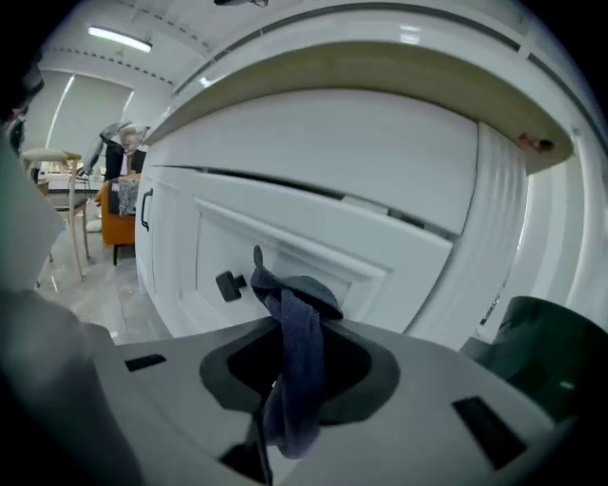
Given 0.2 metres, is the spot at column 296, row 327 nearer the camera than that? yes
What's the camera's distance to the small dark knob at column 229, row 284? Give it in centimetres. 12.9 centimetres
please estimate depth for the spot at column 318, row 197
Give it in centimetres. 9.7 centimetres
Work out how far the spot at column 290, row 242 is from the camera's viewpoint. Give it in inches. 4.2 inches
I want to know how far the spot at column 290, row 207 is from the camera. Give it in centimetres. 10.6 centimetres
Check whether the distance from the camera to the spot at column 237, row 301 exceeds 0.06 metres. yes
